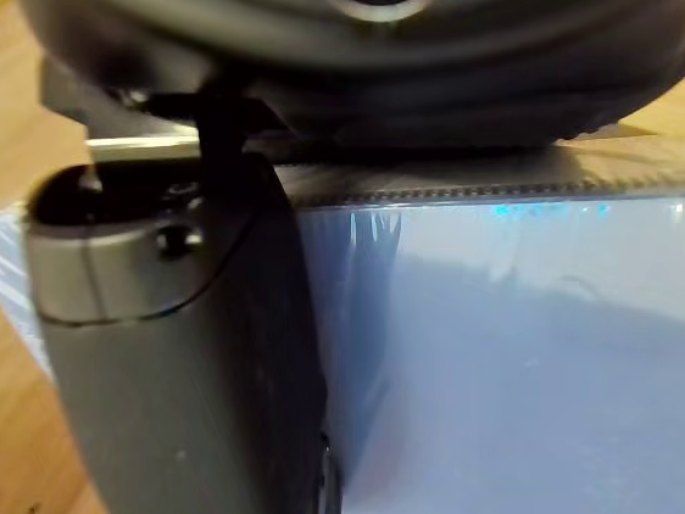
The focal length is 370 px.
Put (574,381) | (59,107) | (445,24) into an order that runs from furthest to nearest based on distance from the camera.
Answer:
1. (574,381)
2. (59,107)
3. (445,24)

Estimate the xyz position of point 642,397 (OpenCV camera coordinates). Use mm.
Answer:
(74, 35, 87)

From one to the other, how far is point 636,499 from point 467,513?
4.8 centimetres

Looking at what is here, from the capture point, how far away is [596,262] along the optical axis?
78 mm

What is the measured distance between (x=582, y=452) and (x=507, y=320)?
48 mm

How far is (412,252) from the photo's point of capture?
0.079m

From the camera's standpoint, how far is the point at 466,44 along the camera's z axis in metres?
0.048

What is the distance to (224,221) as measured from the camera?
2.20 inches

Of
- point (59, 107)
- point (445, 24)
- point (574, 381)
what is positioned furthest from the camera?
point (574, 381)

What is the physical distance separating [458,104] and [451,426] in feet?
0.275

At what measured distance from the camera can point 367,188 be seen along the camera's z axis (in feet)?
0.265

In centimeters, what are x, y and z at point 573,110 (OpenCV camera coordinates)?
(3.9, -2.5, 6.2)

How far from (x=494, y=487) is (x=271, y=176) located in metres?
0.110

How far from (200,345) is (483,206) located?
0.194 feet

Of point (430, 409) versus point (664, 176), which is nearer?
point (664, 176)

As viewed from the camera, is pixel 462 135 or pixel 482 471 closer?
pixel 462 135

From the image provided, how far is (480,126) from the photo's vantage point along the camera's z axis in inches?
2.59

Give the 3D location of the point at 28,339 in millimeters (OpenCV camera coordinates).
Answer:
(-88, 23, 104)

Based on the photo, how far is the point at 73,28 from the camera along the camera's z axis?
1.87 inches

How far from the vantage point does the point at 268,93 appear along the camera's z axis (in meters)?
0.057

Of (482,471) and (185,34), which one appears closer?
(185,34)

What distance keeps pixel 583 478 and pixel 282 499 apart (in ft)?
0.294

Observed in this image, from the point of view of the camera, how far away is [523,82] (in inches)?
2.15
